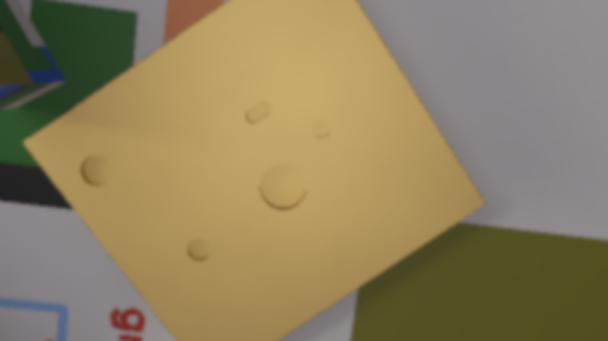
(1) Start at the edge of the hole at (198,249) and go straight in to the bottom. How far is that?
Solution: 4 mm
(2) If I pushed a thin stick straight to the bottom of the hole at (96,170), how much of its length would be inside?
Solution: 4 mm
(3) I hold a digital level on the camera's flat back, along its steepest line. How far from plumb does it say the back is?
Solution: 81 degrees
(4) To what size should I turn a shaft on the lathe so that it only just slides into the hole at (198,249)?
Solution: 8 mm
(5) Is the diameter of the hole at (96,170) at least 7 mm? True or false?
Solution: true
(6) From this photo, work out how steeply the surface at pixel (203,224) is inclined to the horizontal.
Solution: 0 degrees
